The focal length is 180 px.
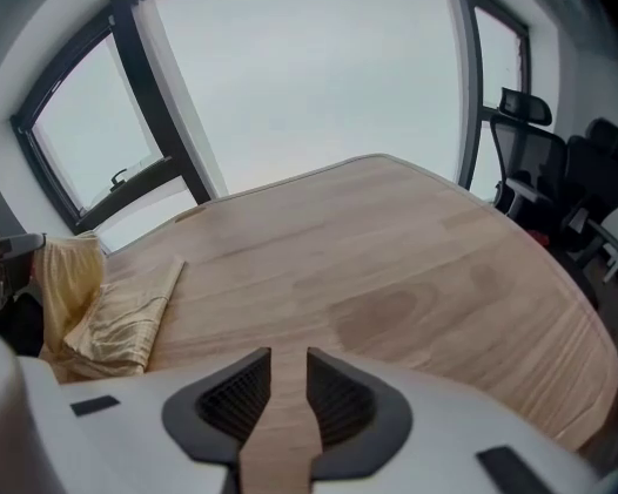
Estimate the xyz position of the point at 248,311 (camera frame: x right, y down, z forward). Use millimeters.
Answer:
(-73, 78, 196)

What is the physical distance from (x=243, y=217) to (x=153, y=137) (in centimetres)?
74.7

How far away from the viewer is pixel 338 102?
2.389 feet

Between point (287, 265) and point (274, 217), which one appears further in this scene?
point (274, 217)

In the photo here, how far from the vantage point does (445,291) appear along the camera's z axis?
0.564 feet

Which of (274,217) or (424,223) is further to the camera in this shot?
(274,217)

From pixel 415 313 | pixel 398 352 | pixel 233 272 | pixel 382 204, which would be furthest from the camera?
pixel 382 204

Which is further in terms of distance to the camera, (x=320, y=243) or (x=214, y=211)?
(x=214, y=211)

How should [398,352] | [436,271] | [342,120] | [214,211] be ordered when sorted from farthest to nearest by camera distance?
[342,120]
[214,211]
[436,271]
[398,352]

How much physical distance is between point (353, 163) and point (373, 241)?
38.1 cm

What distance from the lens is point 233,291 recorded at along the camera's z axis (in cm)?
22.5

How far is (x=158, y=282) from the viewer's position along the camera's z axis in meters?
0.263

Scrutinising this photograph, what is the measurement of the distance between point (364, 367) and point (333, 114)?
0.984 meters

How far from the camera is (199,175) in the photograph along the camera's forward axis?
676 millimetres

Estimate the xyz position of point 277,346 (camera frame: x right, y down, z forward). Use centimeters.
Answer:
(-3.0, 10.1, 15.9)

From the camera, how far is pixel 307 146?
0.826 meters

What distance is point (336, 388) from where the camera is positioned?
0.241 ft

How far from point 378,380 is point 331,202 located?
0.337m

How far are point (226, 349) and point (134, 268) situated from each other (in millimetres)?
410

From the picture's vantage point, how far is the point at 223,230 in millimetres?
363

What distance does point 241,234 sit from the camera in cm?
33.6

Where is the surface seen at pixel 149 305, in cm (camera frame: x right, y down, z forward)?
(-27.1, 9.8, 22.2)

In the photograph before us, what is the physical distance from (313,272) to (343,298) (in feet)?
0.180
